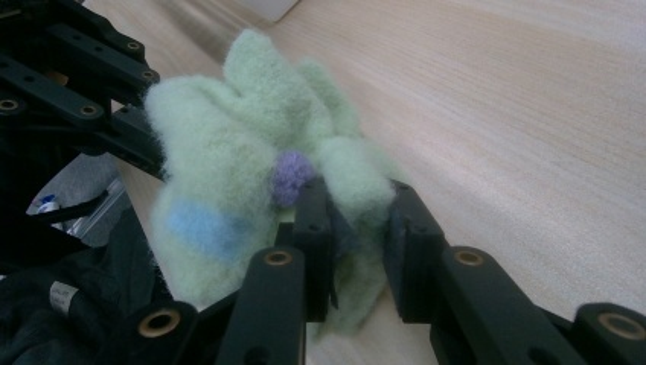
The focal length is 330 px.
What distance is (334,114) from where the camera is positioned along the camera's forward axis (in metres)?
0.11

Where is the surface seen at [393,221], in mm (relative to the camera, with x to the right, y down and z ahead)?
(18, 10, 82)

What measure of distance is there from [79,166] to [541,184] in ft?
6.01

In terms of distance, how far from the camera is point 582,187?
10.0cm

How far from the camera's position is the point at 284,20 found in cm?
20.6

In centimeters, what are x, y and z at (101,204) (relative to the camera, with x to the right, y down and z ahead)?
(-87.1, 8.8, 129.6)

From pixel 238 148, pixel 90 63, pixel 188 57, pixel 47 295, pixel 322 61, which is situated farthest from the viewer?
pixel 47 295

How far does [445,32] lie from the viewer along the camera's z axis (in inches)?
5.82

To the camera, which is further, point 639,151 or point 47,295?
point 47,295

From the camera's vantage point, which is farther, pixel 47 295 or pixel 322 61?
pixel 47 295

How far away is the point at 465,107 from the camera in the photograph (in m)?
0.13

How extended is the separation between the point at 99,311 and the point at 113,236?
0.07 m

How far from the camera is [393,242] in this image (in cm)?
8.0

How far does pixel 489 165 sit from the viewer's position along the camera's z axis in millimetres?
115

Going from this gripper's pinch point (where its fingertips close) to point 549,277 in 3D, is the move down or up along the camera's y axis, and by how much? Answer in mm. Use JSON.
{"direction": "down", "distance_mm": 21}

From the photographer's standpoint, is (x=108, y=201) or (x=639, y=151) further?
(x=108, y=201)

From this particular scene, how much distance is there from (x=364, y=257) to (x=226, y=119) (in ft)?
0.17

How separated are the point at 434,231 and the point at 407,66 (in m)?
0.10

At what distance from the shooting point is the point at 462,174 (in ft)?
0.39

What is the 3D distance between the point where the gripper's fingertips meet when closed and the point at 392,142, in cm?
3.9

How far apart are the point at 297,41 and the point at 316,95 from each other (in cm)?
10.4

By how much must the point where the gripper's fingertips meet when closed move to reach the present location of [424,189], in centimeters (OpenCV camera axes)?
(2.9, -0.4, 1.0)

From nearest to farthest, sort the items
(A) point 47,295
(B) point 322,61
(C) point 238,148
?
(C) point 238,148 → (B) point 322,61 → (A) point 47,295

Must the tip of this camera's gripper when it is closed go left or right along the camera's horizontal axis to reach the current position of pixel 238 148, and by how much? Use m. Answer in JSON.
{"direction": "left", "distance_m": 0.031}

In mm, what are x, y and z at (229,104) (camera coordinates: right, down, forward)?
(-27, -23, 95)

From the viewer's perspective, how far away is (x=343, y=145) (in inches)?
3.82

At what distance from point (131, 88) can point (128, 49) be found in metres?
0.02
